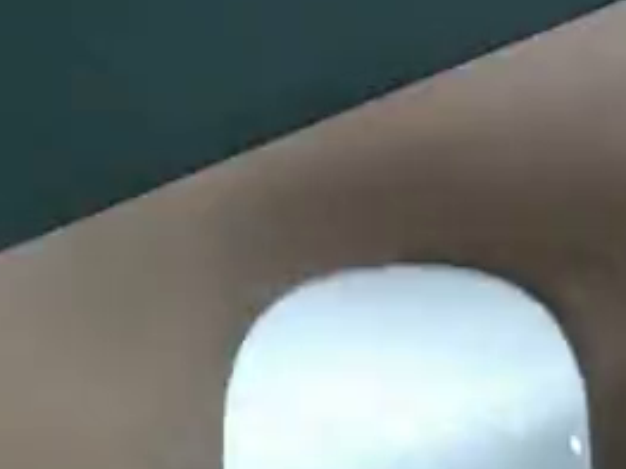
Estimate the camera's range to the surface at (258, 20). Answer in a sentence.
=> The camera is 15.0 cm from the surface at (258, 20).
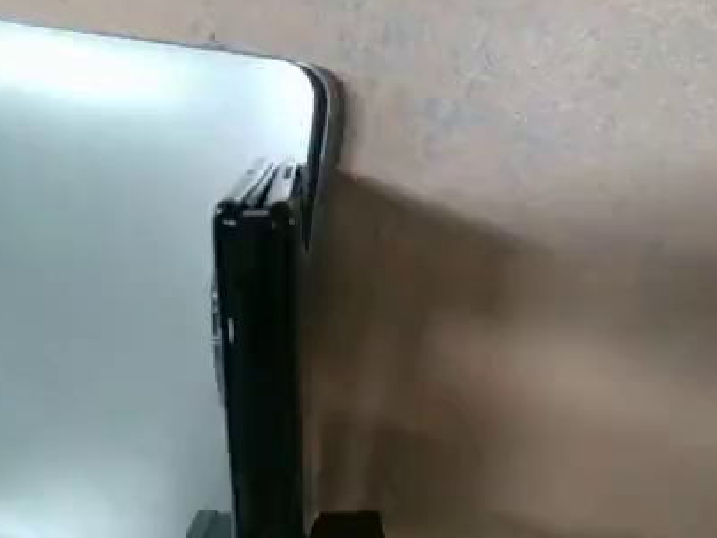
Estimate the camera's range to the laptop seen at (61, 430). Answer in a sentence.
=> The camera is 23.2 cm from the laptop seen at (61, 430).
